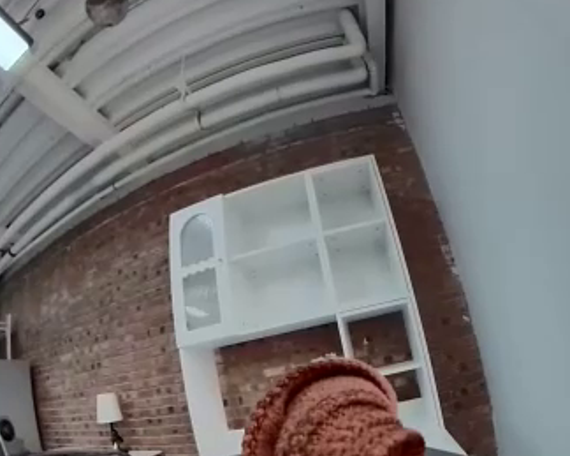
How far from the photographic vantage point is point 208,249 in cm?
123.2

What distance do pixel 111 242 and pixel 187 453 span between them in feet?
5.283

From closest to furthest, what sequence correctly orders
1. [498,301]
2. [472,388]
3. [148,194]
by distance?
[498,301]
[472,388]
[148,194]

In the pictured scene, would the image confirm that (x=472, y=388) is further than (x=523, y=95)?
Yes

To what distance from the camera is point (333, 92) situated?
1.640 meters

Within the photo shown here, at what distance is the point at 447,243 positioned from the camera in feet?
3.968

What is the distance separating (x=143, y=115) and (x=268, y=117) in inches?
37.17

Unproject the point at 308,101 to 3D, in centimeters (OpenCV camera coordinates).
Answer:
(12.1, -78.9, 168.0)

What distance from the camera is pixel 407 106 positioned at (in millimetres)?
1504

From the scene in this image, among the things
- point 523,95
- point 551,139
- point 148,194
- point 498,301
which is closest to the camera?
point 551,139

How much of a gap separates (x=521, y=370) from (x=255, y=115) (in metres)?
1.927

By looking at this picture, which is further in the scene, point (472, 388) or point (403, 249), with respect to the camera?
point (403, 249)

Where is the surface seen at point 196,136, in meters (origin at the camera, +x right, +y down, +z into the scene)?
(-0.591, -0.615, 1.846)

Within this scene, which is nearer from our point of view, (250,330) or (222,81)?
(250,330)

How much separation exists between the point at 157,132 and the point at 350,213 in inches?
53.72

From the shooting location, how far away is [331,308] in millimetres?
955

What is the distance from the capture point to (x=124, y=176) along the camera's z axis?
1993mm

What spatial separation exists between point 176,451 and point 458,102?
221.3 cm

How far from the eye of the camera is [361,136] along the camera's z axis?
1.661 m

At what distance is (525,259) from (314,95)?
148.9 cm

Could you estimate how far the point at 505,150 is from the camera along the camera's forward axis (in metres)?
0.634

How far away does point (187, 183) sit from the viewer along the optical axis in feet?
6.383

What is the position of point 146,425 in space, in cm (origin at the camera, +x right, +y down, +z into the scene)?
(-94.2, 113.2, 133.3)
